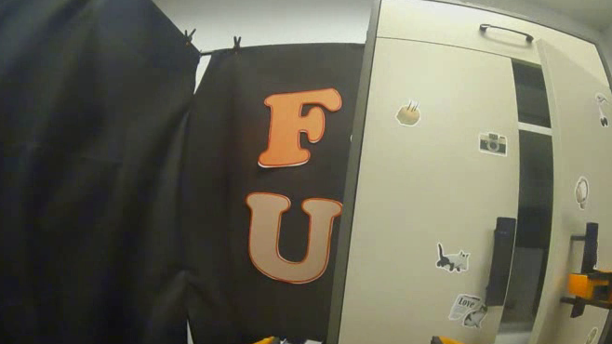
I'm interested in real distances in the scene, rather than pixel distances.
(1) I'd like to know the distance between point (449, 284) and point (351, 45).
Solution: 1035mm
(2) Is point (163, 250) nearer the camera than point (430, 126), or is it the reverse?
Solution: point (430, 126)
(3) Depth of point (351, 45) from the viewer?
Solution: 1069mm
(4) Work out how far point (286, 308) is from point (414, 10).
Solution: 1027mm
